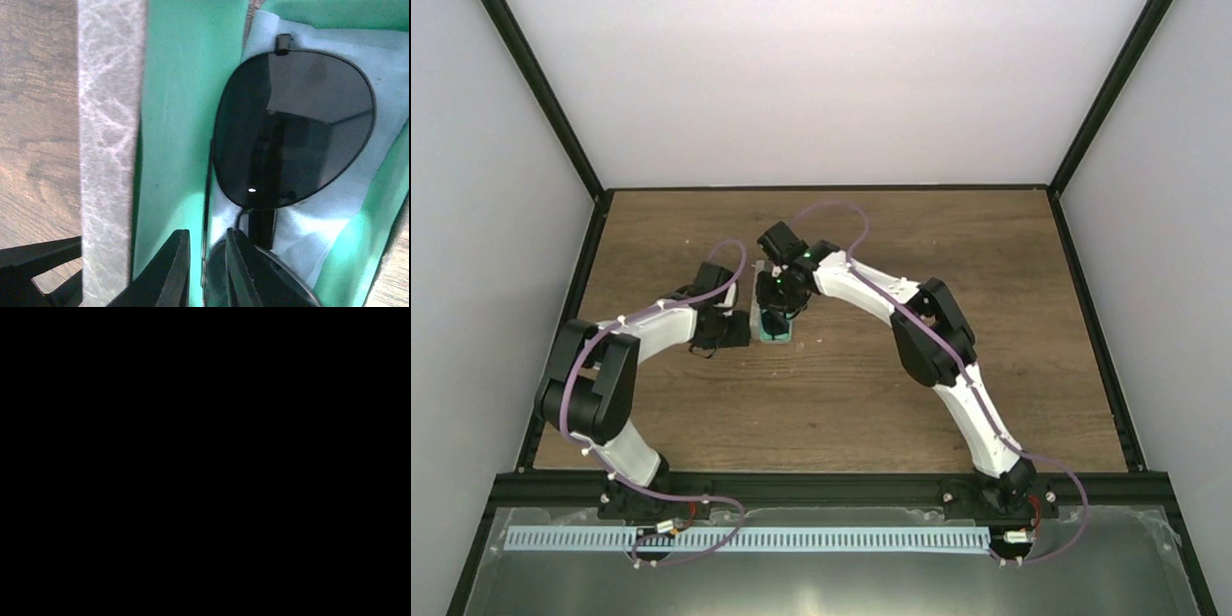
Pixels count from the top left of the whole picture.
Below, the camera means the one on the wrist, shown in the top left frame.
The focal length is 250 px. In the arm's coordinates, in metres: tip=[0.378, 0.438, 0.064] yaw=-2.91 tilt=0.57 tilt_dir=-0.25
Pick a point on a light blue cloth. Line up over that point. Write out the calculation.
Light blue cloth: pixel (334, 206)
Going straight down, the gripper lands at: (232, 219)
Error right in the image ≈ 0.040 m
Error up in the image ≈ 0.010 m
Image right, in the arm's axes = (cos(yaw), sin(yaw)) = (cos(-2.91), sin(-2.91)) = (-0.973, -0.230)
Image up, in the arm's axes = (-sin(yaw), cos(yaw)) = (0.230, -0.973)
Move = error right × image right + error up × image up = 0.040 × (-0.973, -0.230) + 0.010 × (0.230, -0.973) = (-0.037, -0.019) m
Target = tip + move = (0.378, 0.438) + (-0.037, -0.019) = (0.341, 0.419) m
Length of the move = √((-0.037)² + (-0.019)²) = 0.042 m
Lined up before moving (within 0.02 m)? 0.042 ≥ 0.02, so no
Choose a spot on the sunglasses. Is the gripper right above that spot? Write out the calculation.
Sunglasses: pixel (294, 127)
Going straight down, the gripper lands at: (232, 219)
Error right in the image ≈ 0.025 m
Error up in the image ≈ 0.044 m
Image right, in the arm's axes = (cos(yaw), sin(yaw)) = (cos(-2.91), sin(-2.91)) = (-0.973, -0.230)
Image up, in the arm's axes = (-sin(yaw), cos(yaw)) = (0.230, -0.973)
Move = error right × image right + error up × image up = 0.025 × (-0.973, -0.230) + 0.044 × (0.230, -0.973) = (-0.014, -0.049) m
Target = tip + move = (0.378, 0.438) + (-0.014, -0.049) = (0.364, 0.389) m
Length of the move = √((-0.014)² + (-0.049)²) = 0.051 m
Lined up (within 0.02 m)? 0.051 ≥ 0.02, so no
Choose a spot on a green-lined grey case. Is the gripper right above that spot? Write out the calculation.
Green-lined grey case: pixel (109, 127)
Going straight down, the gripper lands at: (232, 219)
Error right in the image ≈ -0.003 m
Error up in the image ≈ 0.047 m
Image right, in the arm's axes = (cos(yaw), sin(yaw)) = (cos(-2.91), sin(-2.91)) = (-0.973, -0.230)
Image up, in the arm's axes = (-sin(yaw), cos(yaw)) = (0.230, -0.973)
Move = error right × image right + error up × image up = -0.003 × (-0.973, -0.230) + 0.047 × (0.230, -0.973) = (0.014, -0.045) m
Target = tip + move = (0.378, 0.438) + (0.014, -0.045) = (0.392, 0.393) m
Length of the move = √(0.014² + (-0.045)²) = 0.047 m
Lined up (within 0.02 m)? 0.047 ≥ 0.02, so no
